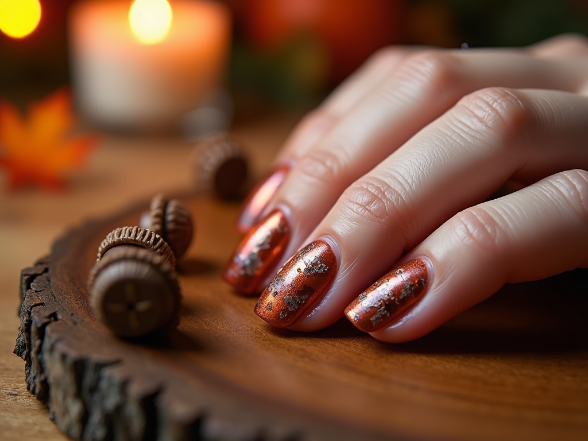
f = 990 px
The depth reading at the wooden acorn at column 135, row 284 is 7.4 inches.
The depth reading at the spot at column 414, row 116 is 9.3 inches.
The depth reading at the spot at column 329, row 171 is 9.3 inches.
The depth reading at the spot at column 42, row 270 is 8.8 inches.
